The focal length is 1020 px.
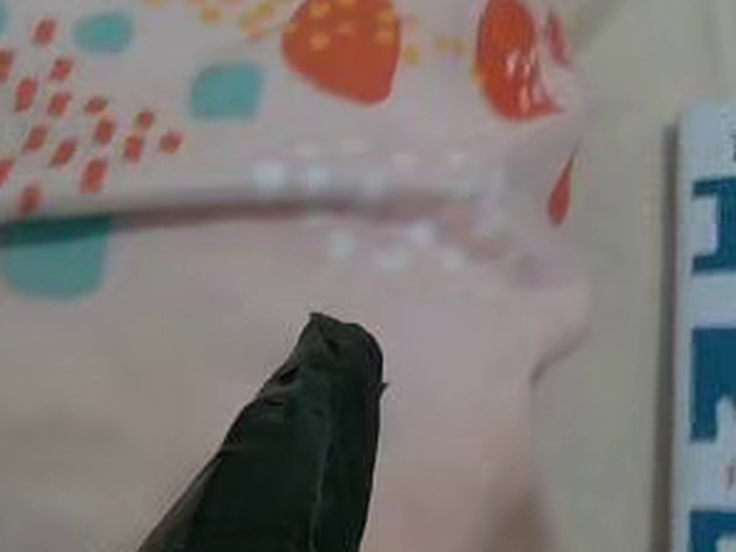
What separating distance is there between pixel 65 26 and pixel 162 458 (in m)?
0.095

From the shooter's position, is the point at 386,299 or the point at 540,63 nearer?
the point at 386,299

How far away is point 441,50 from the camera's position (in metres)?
0.244

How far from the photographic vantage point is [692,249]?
324 mm

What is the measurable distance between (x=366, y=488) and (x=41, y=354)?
108 millimetres

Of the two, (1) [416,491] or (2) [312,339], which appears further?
(1) [416,491]

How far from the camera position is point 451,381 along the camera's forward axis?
200 millimetres

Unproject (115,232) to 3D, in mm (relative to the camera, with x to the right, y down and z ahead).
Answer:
(-48, -8, 203)

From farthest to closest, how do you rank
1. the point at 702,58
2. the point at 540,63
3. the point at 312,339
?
the point at 702,58 → the point at 540,63 → the point at 312,339

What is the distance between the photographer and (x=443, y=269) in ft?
0.693

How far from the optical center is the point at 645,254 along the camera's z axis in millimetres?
330

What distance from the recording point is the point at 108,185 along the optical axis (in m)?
0.202

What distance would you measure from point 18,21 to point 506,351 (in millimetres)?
123

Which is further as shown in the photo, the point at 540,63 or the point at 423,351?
the point at 540,63

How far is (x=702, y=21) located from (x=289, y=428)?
1.155 ft

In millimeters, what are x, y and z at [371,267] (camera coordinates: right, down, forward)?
(1, -2, 206)

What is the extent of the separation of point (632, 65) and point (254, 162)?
0.221 m

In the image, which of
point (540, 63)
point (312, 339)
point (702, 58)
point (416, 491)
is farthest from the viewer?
point (702, 58)

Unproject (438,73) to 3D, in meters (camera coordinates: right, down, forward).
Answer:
(0.017, -0.048, 0.239)

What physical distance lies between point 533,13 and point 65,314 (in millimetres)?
155

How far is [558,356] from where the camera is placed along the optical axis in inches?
8.87

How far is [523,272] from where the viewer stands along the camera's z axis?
225 millimetres

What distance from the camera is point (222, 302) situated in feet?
0.653
